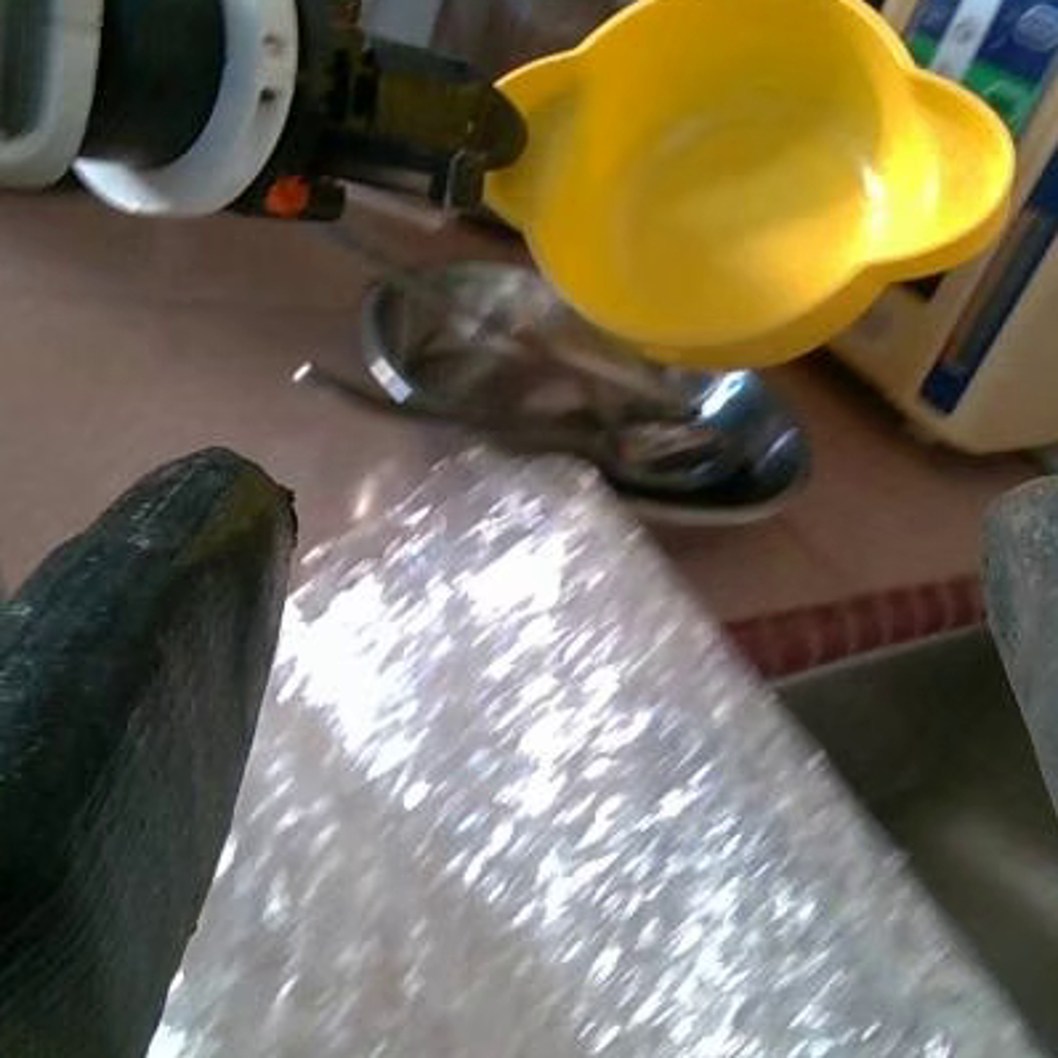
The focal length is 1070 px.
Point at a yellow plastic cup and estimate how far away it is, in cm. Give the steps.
Pixel: (742, 160)
Opposite edges: (548, 275), (916, 67)
Apparent size = √((916 - 548)² + (275 - 67)²) = 423 px
Physical size ≈ 11.1 cm
Depth = focal length · physical size / apparent size = 1070 · 11.1 / 423 = 28.1 cm
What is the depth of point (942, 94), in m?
0.265
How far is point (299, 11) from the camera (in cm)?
21.4
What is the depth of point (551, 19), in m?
0.483
